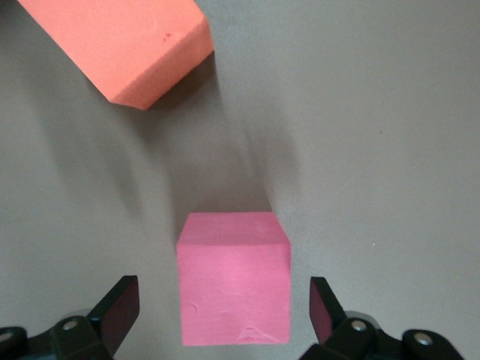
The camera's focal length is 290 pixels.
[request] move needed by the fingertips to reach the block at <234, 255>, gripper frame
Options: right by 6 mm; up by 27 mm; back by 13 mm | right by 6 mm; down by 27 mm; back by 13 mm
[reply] right by 6 mm; up by 27 mm; back by 13 mm
